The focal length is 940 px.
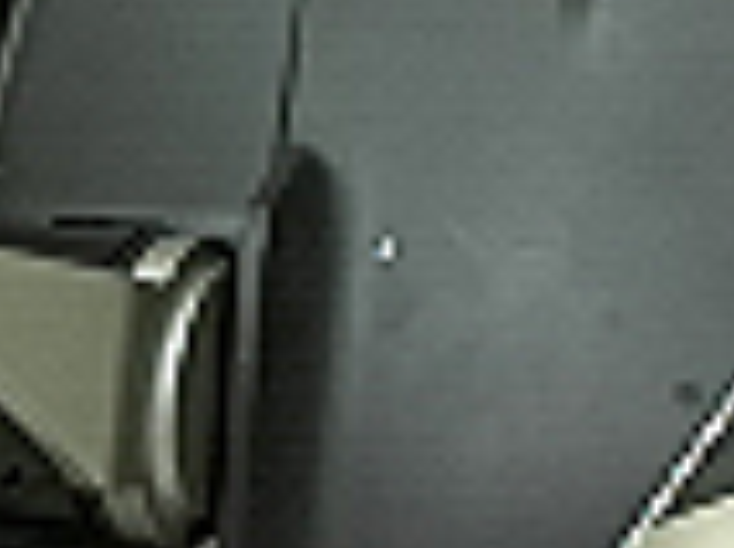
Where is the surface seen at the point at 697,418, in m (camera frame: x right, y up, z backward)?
(0.136, -0.059, -0.392)

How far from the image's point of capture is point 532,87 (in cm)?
42.8

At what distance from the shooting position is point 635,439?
15.56 inches

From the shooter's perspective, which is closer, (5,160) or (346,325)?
(346,325)

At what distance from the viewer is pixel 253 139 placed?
478mm

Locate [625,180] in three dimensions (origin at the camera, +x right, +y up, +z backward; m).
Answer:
(0.115, 0.042, -0.414)

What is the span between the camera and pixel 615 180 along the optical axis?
0.41 m

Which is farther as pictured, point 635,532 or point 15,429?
point 635,532

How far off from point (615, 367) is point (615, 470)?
42mm

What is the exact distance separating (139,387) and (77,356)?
0.03 m

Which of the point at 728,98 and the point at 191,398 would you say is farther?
the point at 728,98

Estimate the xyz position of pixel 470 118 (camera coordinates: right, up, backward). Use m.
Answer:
(0.048, 0.073, -0.430)

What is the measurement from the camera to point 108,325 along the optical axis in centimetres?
33.6

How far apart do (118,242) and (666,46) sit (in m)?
0.26

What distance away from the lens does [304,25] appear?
45.2cm

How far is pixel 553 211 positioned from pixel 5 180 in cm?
30.2

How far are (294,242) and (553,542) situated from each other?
6.69 inches

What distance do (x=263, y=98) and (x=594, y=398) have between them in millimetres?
223

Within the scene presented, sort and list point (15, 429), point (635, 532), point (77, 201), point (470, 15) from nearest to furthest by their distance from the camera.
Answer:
point (15, 429) < point (635, 532) < point (470, 15) < point (77, 201)

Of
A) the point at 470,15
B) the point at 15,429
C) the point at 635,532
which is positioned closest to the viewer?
the point at 15,429

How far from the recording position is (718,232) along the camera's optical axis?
0.40 metres

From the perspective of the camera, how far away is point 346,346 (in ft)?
1.38

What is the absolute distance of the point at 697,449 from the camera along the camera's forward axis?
1.284ft
